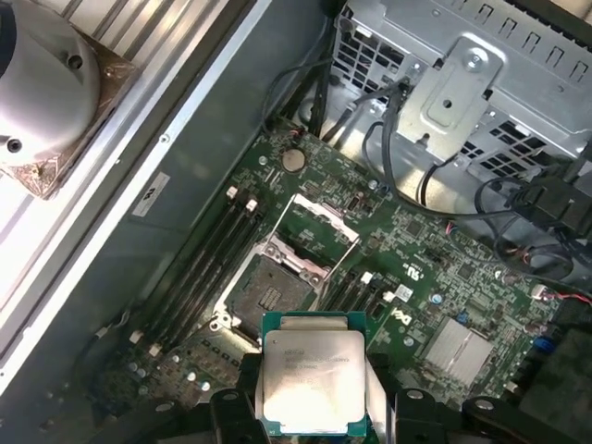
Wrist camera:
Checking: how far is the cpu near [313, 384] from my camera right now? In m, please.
0.154
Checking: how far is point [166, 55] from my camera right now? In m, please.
0.364
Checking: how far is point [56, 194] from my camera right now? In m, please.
0.356
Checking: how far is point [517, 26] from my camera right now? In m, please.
0.252
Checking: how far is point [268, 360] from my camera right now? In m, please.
0.156
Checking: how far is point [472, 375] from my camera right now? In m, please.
0.305
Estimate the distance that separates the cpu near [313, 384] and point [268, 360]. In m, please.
0.021
